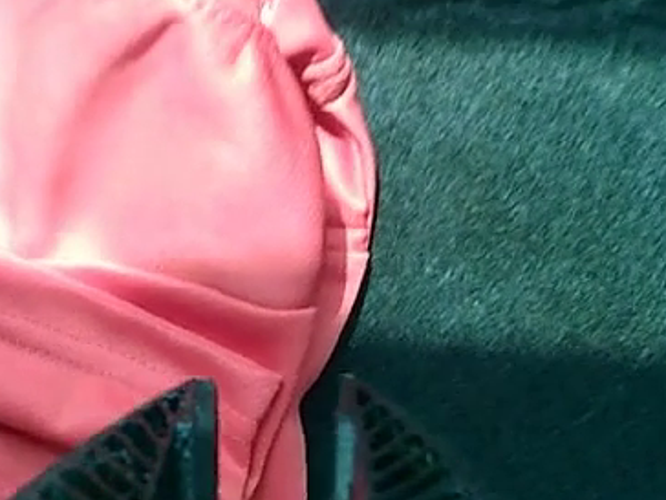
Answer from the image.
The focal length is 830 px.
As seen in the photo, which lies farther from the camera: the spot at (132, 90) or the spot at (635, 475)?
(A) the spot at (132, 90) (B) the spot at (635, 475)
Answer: B
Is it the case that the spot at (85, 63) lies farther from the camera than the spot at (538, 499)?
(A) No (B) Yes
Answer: A
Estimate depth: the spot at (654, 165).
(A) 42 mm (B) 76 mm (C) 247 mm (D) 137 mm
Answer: C
